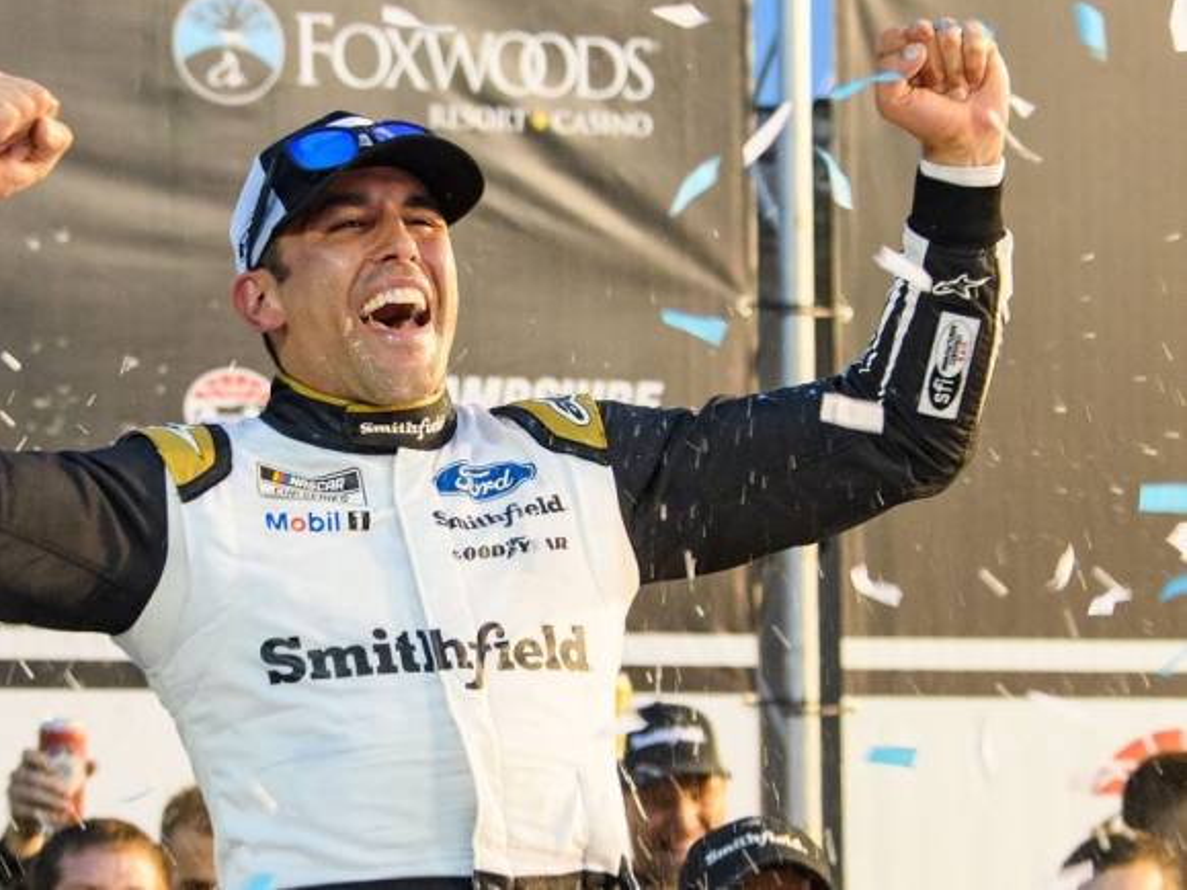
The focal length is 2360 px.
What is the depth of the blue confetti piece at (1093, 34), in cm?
548.4
